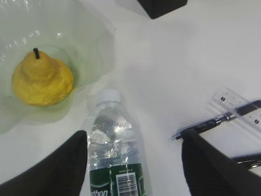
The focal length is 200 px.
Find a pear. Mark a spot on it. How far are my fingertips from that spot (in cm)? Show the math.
Where the fingertips would meet: at (134, 144), depth ≈ 12.0 cm
Pear: at (42, 80), depth ≈ 23.4 cm
Forward = object depth − fingertip depth = 23.4 − 12.0 = 11.4 cm
Right of the fingertips ≈ -10.5 cm
Down from the fingertips ≈ -4.5 cm
Total distance = √(forward² + right² + down²) = √(11.4² + (-10.5)² + (-4.5)²) = 16.1 cm
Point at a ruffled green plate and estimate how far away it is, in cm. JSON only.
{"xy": [92, 49], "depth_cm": 29.7}
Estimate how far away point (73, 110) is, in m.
0.288
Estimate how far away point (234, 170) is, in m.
0.078
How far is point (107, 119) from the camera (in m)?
0.239
